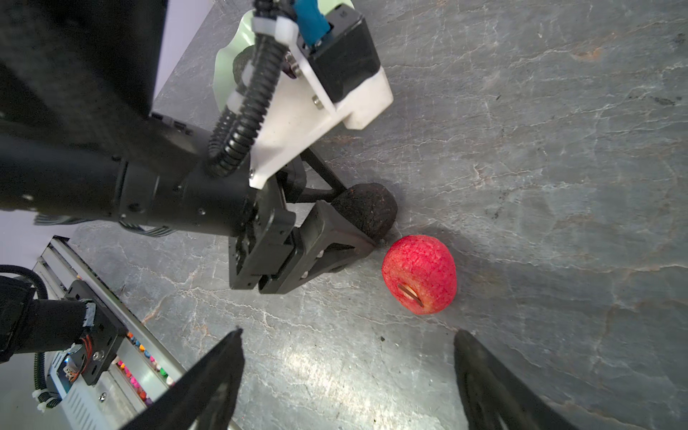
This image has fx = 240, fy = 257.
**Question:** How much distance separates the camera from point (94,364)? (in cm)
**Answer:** approximately 32.4 cm

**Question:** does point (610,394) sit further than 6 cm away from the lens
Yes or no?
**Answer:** yes

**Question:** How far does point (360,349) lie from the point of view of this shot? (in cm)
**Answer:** approximately 20.5 cm

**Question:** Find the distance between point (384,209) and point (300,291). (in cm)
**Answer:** approximately 12.2 cm

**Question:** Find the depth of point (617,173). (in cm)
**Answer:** approximately 17.7 cm

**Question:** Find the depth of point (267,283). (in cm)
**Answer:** approximately 15.1 cm

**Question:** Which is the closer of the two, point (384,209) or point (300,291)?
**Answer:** point (384,209)

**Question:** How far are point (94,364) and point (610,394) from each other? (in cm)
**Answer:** approximately 53.7 cm

